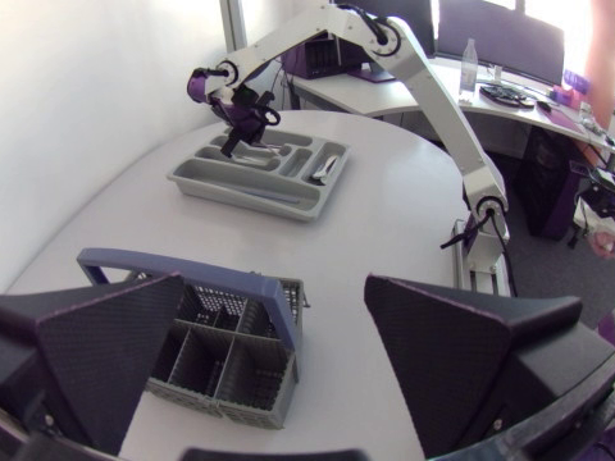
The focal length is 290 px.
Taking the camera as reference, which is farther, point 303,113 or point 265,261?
point 303,113

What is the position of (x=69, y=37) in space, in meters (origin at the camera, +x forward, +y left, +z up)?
(0.426, 0.594, 0.489)

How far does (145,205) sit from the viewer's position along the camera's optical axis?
2.012 ft

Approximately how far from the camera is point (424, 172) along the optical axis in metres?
0.665

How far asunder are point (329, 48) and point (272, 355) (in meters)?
1.381

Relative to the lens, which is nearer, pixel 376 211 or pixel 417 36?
pixel 376 211

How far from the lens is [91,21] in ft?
1.522

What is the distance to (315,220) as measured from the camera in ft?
1.818

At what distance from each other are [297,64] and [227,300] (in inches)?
49.69

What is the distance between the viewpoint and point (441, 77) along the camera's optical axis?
4.453 feet

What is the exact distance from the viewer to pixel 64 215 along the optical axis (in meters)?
0.574

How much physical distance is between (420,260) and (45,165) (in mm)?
862

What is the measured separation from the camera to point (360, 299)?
42.7 cm

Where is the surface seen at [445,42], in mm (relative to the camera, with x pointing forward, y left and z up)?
(1260, -820, 1027)

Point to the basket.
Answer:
[222, 365]

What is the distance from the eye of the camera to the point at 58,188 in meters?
0.540

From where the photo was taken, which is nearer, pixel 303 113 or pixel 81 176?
pixel 81 176

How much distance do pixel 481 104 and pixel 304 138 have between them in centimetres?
94.8
